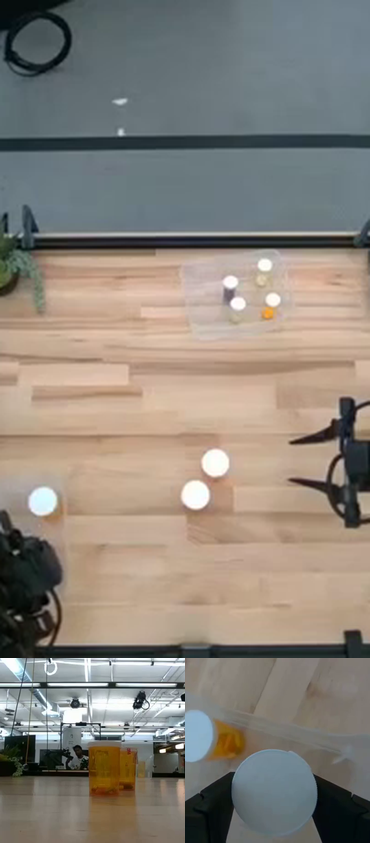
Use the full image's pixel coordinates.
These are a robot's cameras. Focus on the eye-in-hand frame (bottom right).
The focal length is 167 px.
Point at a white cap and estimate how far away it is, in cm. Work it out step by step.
Location: (245, 807)
Edge pixels: (232, 793), (317, 793)
Apparent size = 317 - 232 = 85 px
True size ≈ 4.2 cm
Depth = focal length · true size / apparent size = 167 · 4.2 / 85 = 8.3 cm
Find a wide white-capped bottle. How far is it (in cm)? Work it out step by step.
Location: (274, 792)
Edge pixels: (232, 792), (316, 792)
Apparent size = 316 - 232 = 84 px
True size ≈ 4.1 cm
Depth = focal length · true size / apparent size = 167 · 4.1 / 84 = 8.2 cm
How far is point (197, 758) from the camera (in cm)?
13.3
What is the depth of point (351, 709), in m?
0.16
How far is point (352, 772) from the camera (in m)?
0.16
